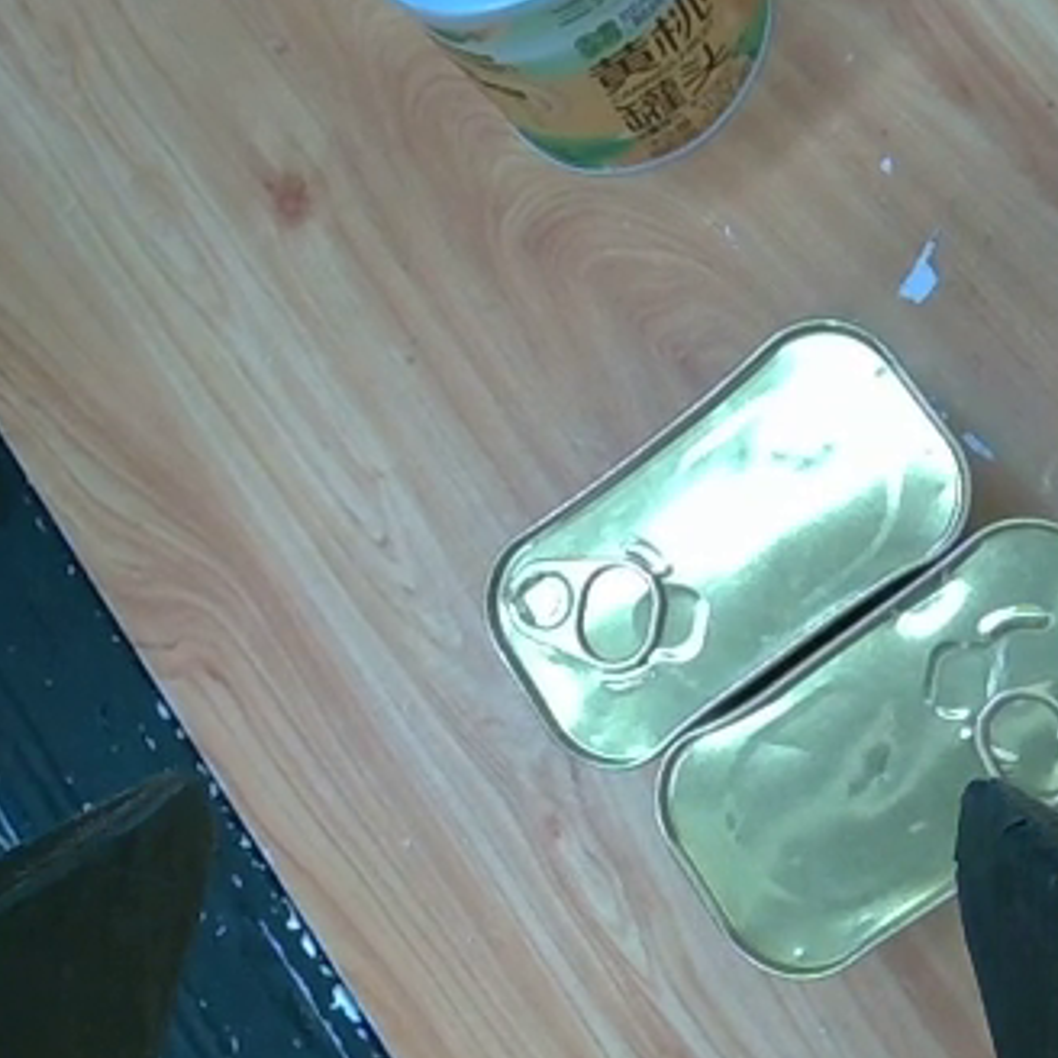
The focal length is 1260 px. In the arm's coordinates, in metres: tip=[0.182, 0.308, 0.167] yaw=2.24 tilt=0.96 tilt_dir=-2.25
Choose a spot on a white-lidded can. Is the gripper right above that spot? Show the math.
White-lidded can: at (601, 8)
Going straight down, the gripper lands at: (757, 773)
Gap right in the image: about -0.026 m
Gap up in the image: about 0.149 m
Image right, in the arm's axes = (cos(yaw), sin(yaw)) = (cos(2.24), sin(2.24)) = (-0.620, 0.784)
Image up, in the arm's axes = (-sin(yaw), cos(yaw)) = (-0.784, -0.620)
Move = gap right * image right + gap up * image up = -0.026 * (-0.620, 0.784) + 0.149 * (-0.784, -0.620) = (-0.101, -0.113) m
Goal = tip + move = (0.182, 0.308) + (-0.101, -0.113) = (0.081, 0.195) m
Length of the move = sqrt((-0.101)^2 + (-0.113)^2) = 0.152 m
Lined up (within 0.02 m)? 0.152 >= 0.02, so no
